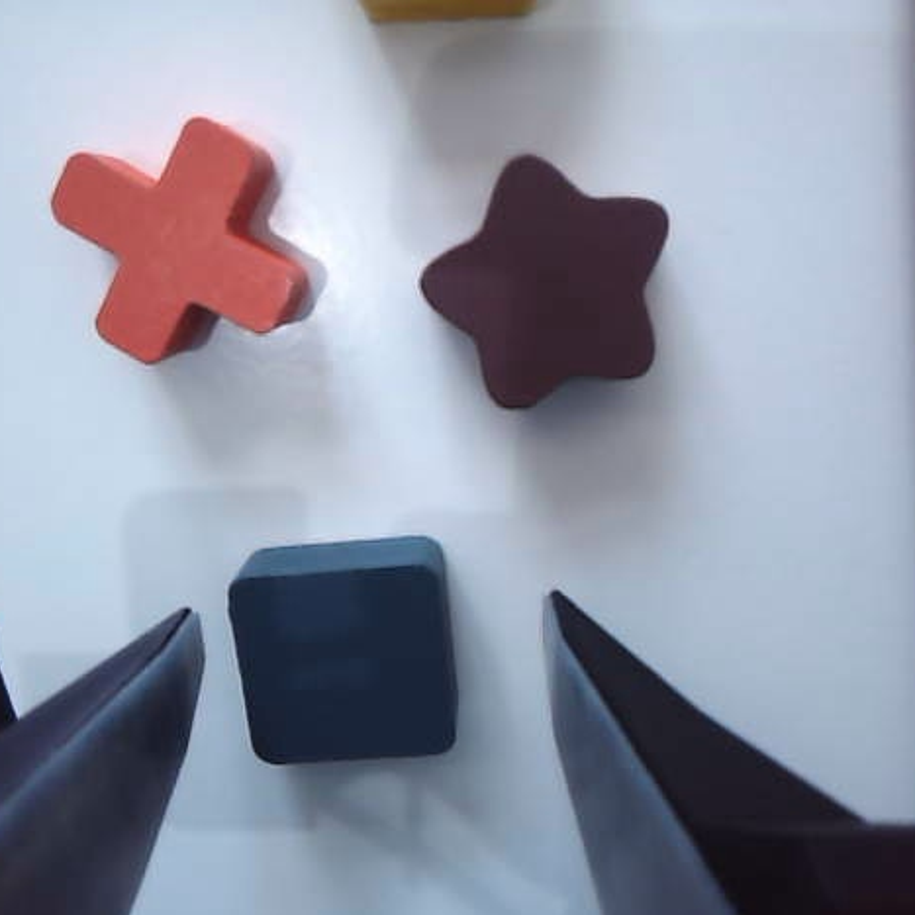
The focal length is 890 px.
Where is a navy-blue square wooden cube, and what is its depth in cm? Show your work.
Location: (343, 622)
Edge pixels: (334, 543), (351, 757)
Apparent size = √((351 - 334)² + (757 - 543)²) = 215 px
True size ≈ 3.5 cm
Distance from the camera = focal length · true size / apparent size = 890 · 3.5 / 215 = 14.5 cm
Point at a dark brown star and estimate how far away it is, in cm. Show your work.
Location: (543, 288)
Edge pixels: (503, 406), (585, 194)
Apparent size = √((585 - 503)² + (406 - 194)²) = 227 px
True size ≈ 3.1 cm
Distance from the camera = focal length · true size / apparent size = 890 · 3.1 / 227 = 12.2 cm
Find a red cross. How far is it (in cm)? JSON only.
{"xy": [191, 259], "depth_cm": 12.7}
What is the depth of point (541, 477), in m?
0.15
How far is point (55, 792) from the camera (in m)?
0.08
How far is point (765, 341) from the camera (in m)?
0.14
